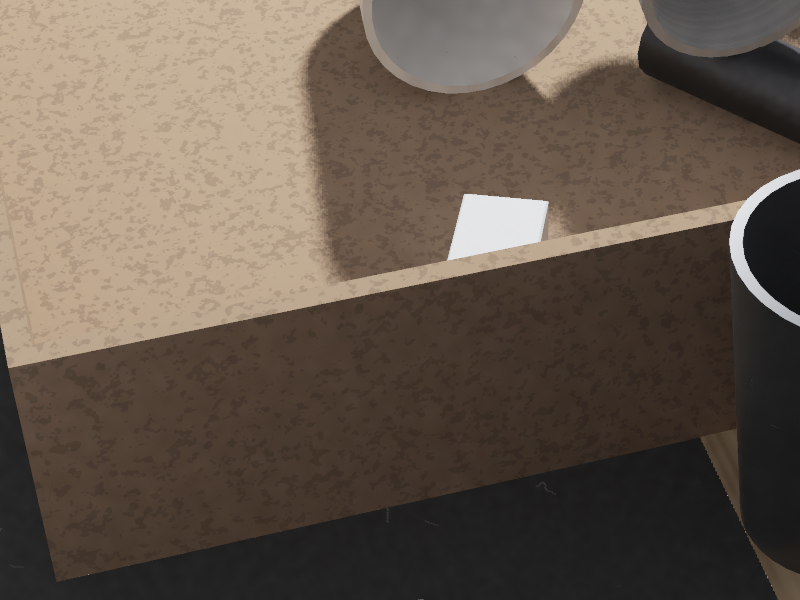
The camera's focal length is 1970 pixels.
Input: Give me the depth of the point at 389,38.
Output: 64.0 cm
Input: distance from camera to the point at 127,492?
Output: 48.6 cm
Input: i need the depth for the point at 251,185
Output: 61.3 cm
